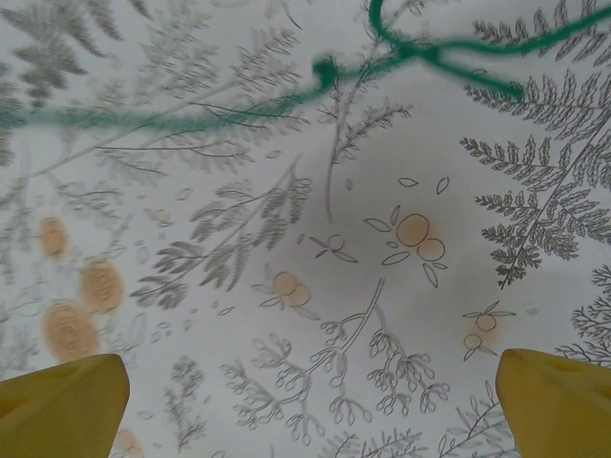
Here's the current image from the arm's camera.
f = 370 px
Q: i need the depth for point (x=355, y=146)
I need it in mm. Digits only.
A: 142
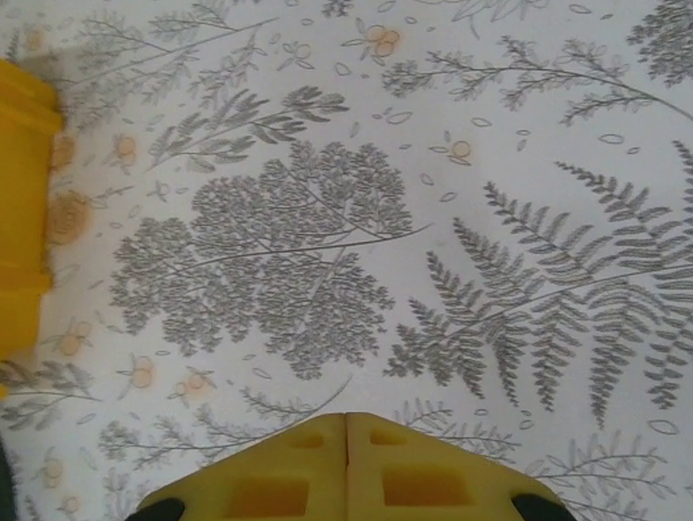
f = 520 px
Q: i need the depth for point (x=467, y=9)
I need it in mm. Digits only.
A: 230
